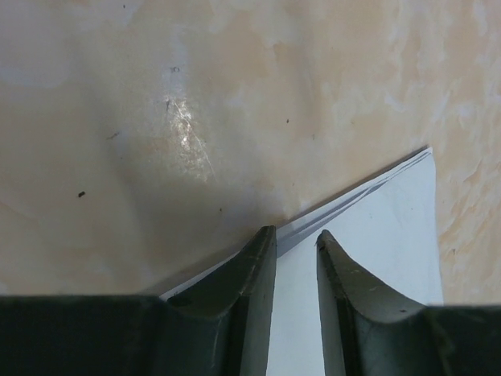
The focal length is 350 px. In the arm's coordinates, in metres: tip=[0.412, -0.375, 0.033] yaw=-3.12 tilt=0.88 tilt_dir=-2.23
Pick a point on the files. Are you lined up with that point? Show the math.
Files: at (382, 233)
Where the gripper would land if it went straight down: (278, 231)
Offset right in the picture ≈ 0.076 m
Offset up in the picture ≈ -0.018 m
Picture right, in the arm's axes = (cos(yaw), sin(yaw)) = (cos(-3.12), sin(-3.12)) = (-1.000, -0.022)
Picture up, in the arm's axes = (-sin(yaw), cos(yaw)) = (0.022, -1.000)
Move = offset right × picture right + offset up × picture up = 0.076 × (-1.000, -0.022) + (-0.018) × (0.022, -1.000) = (-0.076, 0.016) m
Target = tip + move = (0.412, -0.375) + (-0.076, 0.016) = (0.336, -0.359) m
Length of the move = √((-0.076)² + 0.016²) = 0.078 m
Lined up (within 0.02 m)? 0.078 ≥ 0.02, so no
